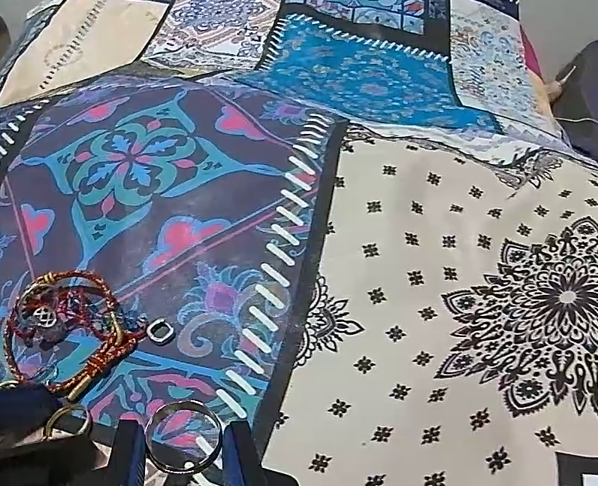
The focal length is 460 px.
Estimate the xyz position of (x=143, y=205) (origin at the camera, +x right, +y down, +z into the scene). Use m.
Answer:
(-0.074, -0.020, 0.216)

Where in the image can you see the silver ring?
(182, 426)

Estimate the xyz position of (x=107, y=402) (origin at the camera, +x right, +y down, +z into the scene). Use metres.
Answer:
(-0.070, 0.059, 0.154)

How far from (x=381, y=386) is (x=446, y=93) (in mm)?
435

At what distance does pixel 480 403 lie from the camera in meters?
0.13

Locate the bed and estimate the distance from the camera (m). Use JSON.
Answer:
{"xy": [491, 292], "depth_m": 0.179}

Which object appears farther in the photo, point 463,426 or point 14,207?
point 14,207

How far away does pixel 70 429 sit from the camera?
0.469 feet

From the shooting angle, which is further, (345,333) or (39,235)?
(39,235)

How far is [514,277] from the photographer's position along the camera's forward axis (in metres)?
0.18

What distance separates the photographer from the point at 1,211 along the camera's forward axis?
23.3cm

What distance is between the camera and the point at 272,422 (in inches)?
6.08

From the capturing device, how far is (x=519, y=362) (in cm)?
13.5

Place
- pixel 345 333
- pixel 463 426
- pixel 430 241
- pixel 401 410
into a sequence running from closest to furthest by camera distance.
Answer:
pixel 463 426 < pixel 401 410 < pixel 345 333 < pixel 430 241

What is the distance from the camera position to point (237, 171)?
22.6 centimetres

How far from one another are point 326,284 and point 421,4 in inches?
21.72

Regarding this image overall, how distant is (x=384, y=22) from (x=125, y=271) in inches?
20.89

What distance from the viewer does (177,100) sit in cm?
27.9

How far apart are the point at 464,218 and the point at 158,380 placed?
5.99 inches
